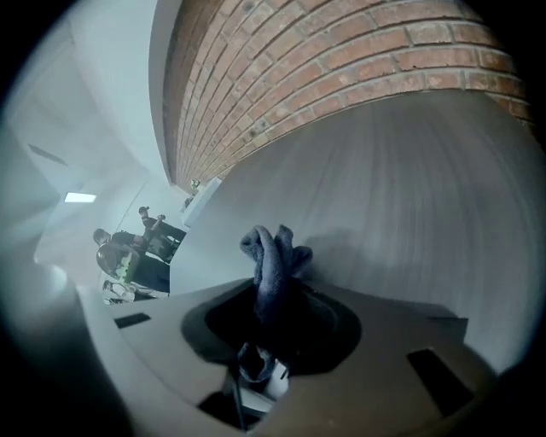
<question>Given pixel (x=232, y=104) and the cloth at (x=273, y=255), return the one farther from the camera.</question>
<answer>Pixel (x=232, y=104)</answer>
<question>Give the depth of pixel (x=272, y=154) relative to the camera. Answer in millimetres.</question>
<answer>About 448 mm</answer>
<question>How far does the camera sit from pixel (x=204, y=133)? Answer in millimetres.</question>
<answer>About 731 mm</answer>
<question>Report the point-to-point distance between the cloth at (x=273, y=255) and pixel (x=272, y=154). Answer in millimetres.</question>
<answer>About 438 mm</answer>
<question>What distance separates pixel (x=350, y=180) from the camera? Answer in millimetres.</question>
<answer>About 167 mm</answer>
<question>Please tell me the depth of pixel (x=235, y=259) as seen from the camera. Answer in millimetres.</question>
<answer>About 239 mm</answer>
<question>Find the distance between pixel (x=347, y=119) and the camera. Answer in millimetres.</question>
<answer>About 261 mm</answer>
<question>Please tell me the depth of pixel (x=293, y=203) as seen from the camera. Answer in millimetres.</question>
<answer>About 222 mm</answer>
